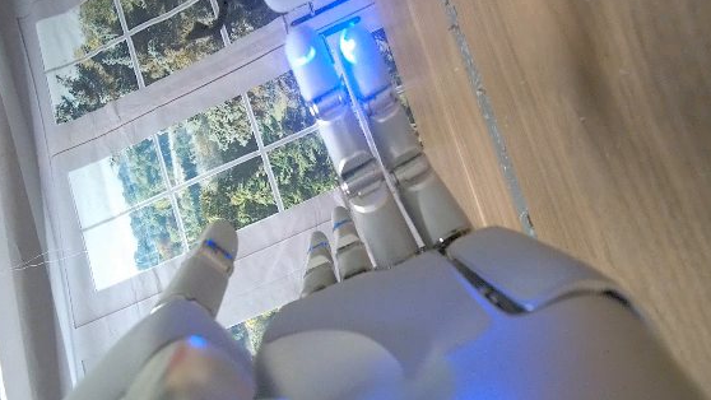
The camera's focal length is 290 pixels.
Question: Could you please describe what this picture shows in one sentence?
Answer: A white robotic hand with glowing blue lights reaches forward between a light-coloured fabric with a picture of windows and trees and a tan wood-grain surface.

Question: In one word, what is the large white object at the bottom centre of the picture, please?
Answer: Hand

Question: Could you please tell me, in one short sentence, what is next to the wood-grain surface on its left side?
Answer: A white robotic hand is next to the wood-grain surface.

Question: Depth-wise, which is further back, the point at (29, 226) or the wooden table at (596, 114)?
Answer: The point at (29, 226).

